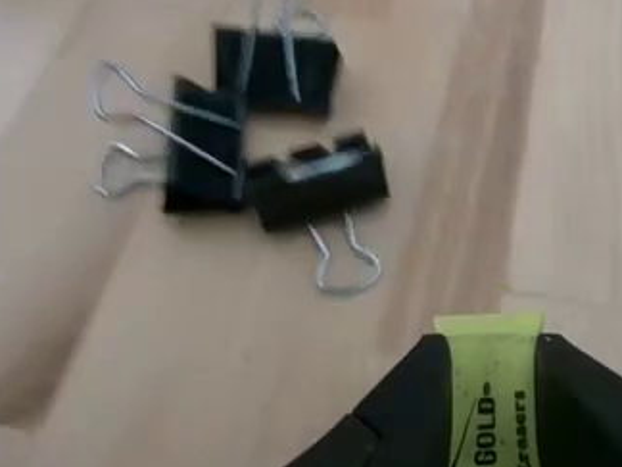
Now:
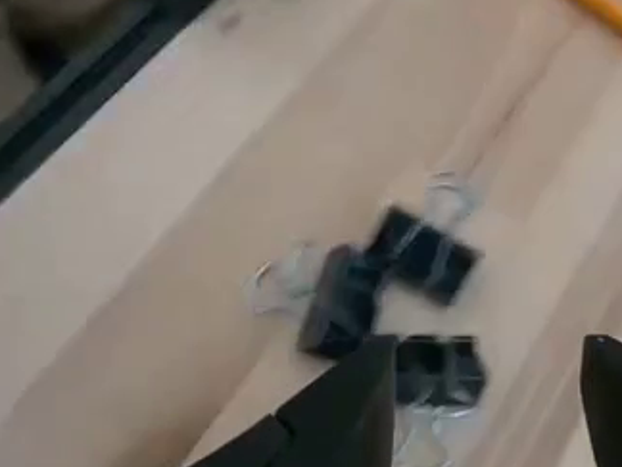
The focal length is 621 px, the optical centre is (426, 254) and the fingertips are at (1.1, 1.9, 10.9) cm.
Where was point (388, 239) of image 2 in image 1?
[228, 66]
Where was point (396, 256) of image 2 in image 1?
[243, 80]
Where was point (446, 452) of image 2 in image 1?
[373, 260]
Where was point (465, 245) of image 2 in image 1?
[307, 34]
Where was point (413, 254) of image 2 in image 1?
[261, 71]
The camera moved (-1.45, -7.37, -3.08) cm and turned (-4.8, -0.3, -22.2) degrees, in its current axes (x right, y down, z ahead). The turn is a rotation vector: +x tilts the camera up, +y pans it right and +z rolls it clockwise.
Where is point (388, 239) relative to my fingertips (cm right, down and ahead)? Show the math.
Same point in image 1: (228, 66)
Lens distortion: small
With the camera's turn undone = (228, 66) rotated by (4.8, 0.3, 22.2) degrees = (323, -54)
Disparity in y = -54 - 239 = -293 px
Pixels from centre = -54 - 254 = -308 px
Depth = (focal length × move down - pixels from centre × move ahead) / disparity = (621 × (-7.37) - (-308) × (-3.08)) / (-293) = (-4576.77 - 948.64) / (-293) = -5525.41 / (-293) = 18.9 cm
Right of the camera = (x - centre x) × depth / focal length = (388 - 426) × 18.9 / 621 = -1.2 cm
Down from the camera = (y - centre y) × depth / focal length = (239 - 254) × 18.9 / 621 = -0.5 cm
Offset = (right, down, depth) - fingertips = (-1.2, -0.5, 18.9) - (1.1, 1.9, 10.9) = (-2.3, -2.4, 8.0) cm
Would closing now pinch that exact spot? no
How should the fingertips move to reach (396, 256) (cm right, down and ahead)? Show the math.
Same point in image 1: (243, 80)
Lens distortion: small
With the camera's turn undone = (243, 80) rotated by (4.8, 0.3, 22.2) degrees = (333, -34)
Disparity in y = -34 - 256 = -290 px
Pixels from centre = -34 - 254 = -288 px
Depth = (focal length × move down - pixels from centre × move ahead) / disparity = (621 × (-7.37) - (-288) × (-3.08)) / (-290) = (-4576.77 - 887.04) / (-290) = -5463.81 / (-290) = 18.8 cm
Right of the camera = (x - centre x) × depth / focal length = (396 - 426) × 18.8 / 621 = -0.9 cm
Down from the camera = (y - centre y) × depth / focal length = (256 - 254) × 18.8 / 621 = 0.1 cm
Offset = (right, down, depth) - fingertips = (-0.9, 0.1, 18.8) - (1.1, 1.9, 10.9) = (-2.0, -1.8, 7.9) cm
Would closing now pinch that exact spot? no
